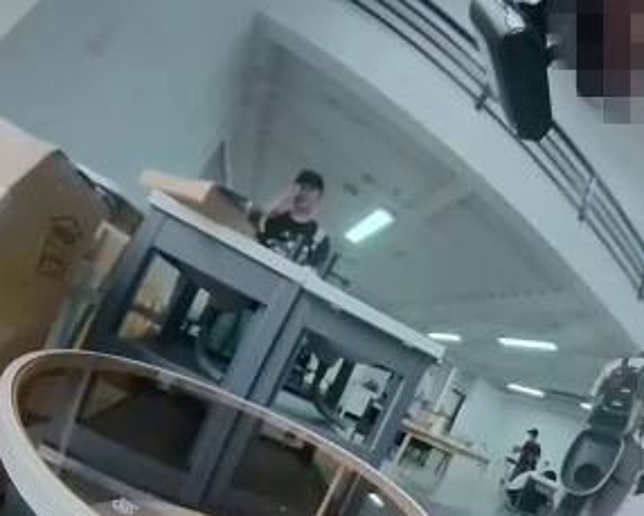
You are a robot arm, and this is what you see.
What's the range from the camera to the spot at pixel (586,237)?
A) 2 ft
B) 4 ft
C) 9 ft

C) 9 ft

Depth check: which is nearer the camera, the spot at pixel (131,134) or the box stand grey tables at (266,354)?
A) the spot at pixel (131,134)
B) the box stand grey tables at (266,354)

B) the box stand grey tables at (266,354)

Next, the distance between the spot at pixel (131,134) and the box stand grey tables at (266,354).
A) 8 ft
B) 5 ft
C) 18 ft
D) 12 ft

B) 5 ft

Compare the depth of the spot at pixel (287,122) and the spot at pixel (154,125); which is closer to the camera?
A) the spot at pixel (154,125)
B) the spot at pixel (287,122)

A) the spot at pixel (154,125)

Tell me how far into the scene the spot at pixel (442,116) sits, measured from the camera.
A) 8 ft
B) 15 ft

A) 8 ft

